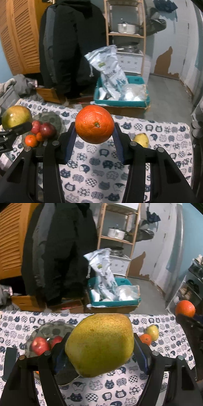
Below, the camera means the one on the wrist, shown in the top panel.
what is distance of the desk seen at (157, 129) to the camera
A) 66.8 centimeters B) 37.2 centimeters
B)

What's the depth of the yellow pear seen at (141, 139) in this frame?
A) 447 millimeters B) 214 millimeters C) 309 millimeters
C)

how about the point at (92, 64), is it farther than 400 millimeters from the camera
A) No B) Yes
B)

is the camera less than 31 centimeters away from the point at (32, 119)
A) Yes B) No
A)

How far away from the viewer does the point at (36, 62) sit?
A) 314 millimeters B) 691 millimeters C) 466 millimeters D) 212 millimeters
B)

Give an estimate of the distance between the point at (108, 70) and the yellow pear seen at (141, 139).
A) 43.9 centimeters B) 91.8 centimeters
A)

